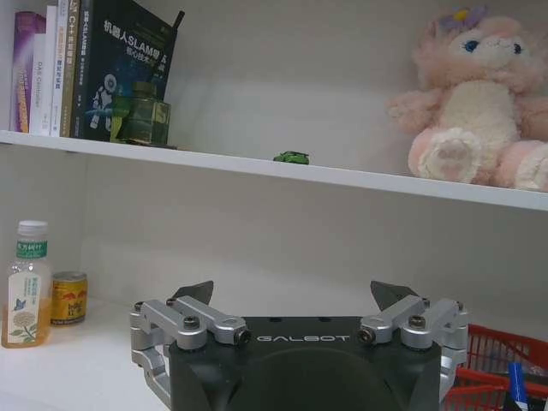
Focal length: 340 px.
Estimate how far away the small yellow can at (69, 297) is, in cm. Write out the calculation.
True size ≈ 9.7 cm
Opposite edges: (69, 271), (69, 324)
Size in pixels = 324 - 271 = 53 px
Distance from the camera = focal length · true size / size in pixels = 340 · 9.7 / 53 = 62.2 cm
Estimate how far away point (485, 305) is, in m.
0.584
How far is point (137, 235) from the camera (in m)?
0.743
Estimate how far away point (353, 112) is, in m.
0.617
